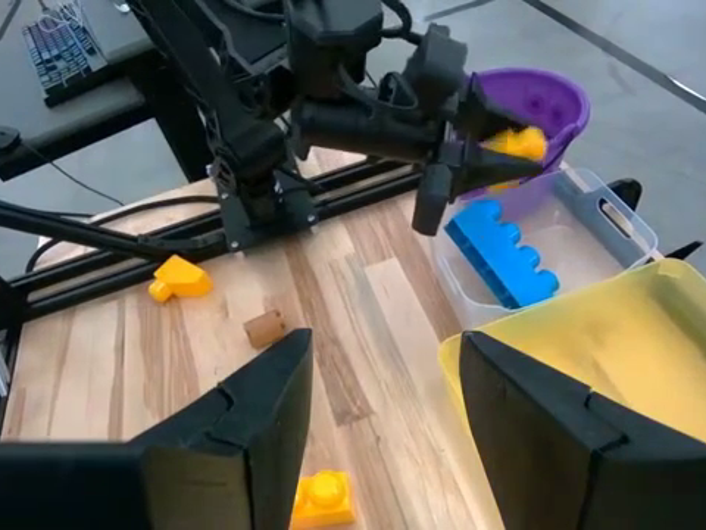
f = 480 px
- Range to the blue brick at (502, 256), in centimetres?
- 51.1 cm.
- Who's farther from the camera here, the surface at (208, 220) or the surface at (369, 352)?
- The surface at (208, 220).
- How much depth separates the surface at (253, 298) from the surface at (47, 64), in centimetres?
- 37.1 cm.
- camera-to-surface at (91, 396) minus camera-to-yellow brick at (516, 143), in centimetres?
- 12.4 cm.
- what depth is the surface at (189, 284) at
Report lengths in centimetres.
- 59.9 cm.
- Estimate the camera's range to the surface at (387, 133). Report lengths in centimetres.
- 39.2 cm.
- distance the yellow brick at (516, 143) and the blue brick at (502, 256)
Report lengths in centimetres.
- 13.8 cm.
